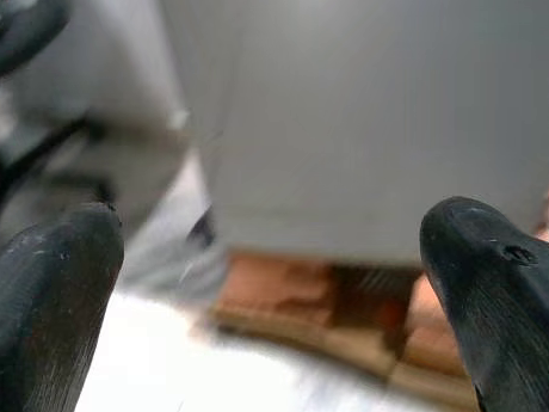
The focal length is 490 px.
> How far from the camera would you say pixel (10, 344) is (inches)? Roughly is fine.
2 inches
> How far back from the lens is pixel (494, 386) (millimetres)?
78 millimetres
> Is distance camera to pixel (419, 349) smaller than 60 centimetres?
no
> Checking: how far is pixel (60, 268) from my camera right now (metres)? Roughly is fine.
0.07 metres
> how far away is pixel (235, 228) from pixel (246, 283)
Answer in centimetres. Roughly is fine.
14 centimetres
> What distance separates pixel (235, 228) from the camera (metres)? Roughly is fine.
0.80 metres
